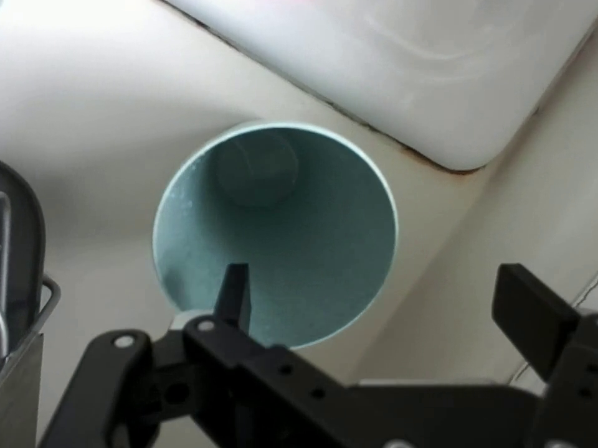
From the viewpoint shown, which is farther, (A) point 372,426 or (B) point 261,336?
(B) point 261,336

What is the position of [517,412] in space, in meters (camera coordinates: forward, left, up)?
(0.088, -0.042, -0.036)

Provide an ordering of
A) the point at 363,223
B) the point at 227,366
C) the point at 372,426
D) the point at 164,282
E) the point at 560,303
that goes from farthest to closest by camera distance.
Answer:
the point at 363,223 → the point at 164,282 → the point at 560,303 → the point at 227,366 → the point at 372,426

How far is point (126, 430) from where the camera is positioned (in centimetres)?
8.6

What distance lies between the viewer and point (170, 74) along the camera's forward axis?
249 mm

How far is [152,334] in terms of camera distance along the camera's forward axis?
1.012 feet

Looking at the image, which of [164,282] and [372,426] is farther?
[164,282]

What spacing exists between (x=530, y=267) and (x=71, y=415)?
0.24m

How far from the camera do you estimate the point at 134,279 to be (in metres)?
0.29

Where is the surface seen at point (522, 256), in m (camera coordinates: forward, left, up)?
(0.262, -0.126, -0.019)

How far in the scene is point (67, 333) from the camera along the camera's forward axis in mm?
298

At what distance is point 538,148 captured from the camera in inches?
10.92

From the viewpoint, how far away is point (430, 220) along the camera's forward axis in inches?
11.99

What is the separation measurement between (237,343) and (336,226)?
11.8cm

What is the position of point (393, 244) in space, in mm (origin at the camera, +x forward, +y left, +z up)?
(169, -35, -8)

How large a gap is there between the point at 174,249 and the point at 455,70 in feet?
0.63

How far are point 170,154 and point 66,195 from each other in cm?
6.5

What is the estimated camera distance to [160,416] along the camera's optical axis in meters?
0.11

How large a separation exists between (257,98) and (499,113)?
145mm

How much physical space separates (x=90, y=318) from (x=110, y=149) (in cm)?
11.5

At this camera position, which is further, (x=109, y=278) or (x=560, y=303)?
(x=109, y=278)

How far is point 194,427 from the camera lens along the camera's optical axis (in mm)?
342

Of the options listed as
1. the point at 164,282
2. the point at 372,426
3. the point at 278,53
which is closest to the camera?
the point at 372,426
